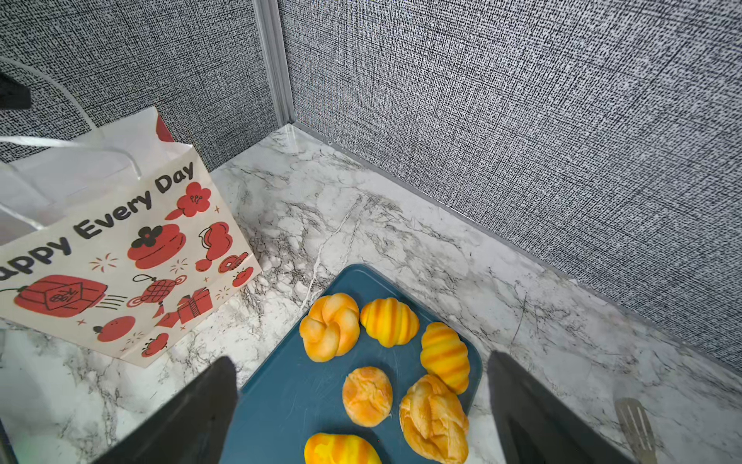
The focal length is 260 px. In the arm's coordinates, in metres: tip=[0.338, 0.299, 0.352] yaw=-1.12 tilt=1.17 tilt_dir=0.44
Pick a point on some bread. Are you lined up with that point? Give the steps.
Bread: at (434, 421)
Spot straight below the gripper: (351, 437)
Gap right in the image ≈ 0.105 m
Gap up in the image ≈ 0.017 m
Image right, in the arm's axes = (cos(yaw), sin(yaw)) = (cos(-1.12), sin(-1.12)) = (0.436, -0.900)
Image up, in the arm's axes = (-sin(yaw), cos(yaw)) = (0.900, 0.436)
Move = gap right × image right + gap up × image up = 0.105 × (0.436, -0.900) + 0.017 × (0.900, 0.436) = (0.061, -0.087) m
Goal = tip + move = (0.338, 0.299) + (0.061, -0.087) = (0.399, 0.212) m
Length of the move = √(0.061² + (-0.087)²) = 0.106 m
Lined up (within 0.02 m)? 0.106 ≥ 0.02, so no
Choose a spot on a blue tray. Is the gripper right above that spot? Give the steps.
Blue tray: at (290, 406)
Spot straight below the gripper: (351, 437)
Gap right in the image ≈ -0.086 m
Gap up in the image ≈ 0.033 m
Image right, in the arm's axes = (cos(yaw), sin(yaw)) = (cos(-1.12), sin(-1.12)) = (0.436, -0.900)
Image up, in the arm's axes = (-sin(yaw), cos(yaw)) = (0.900, 0.436)
Move = gap right × image right + gap up × image up = -0.086 × (0.436, -0.900) + 0.033 × (0.900, 0.436) = (-0.008, 0.092) m
Goal = tip + move = (0.338, 0.299) + (-0.008, 0.092) = (0.330, 0.391) m
Length of the move = √((-0.008)² + 0.092²) = 0.092 m
Lined up (within 0.02 m)? 0.092 ≥ 0.02, so no
